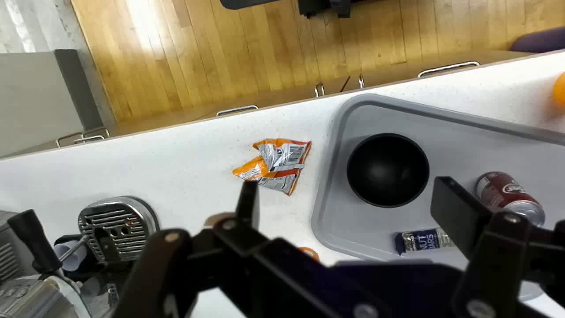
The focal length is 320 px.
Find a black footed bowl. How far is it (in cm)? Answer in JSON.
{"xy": [388, 169], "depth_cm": 54.7}
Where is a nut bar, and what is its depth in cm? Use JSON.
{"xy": [421, 240], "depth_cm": 56.6}
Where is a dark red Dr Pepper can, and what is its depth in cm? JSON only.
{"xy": [503, 194], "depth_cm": 45.2}
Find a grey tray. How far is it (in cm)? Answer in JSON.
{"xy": [329, 198], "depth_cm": 60.5}
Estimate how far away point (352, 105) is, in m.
0.527
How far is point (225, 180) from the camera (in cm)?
65.2
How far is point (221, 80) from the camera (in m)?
1.516
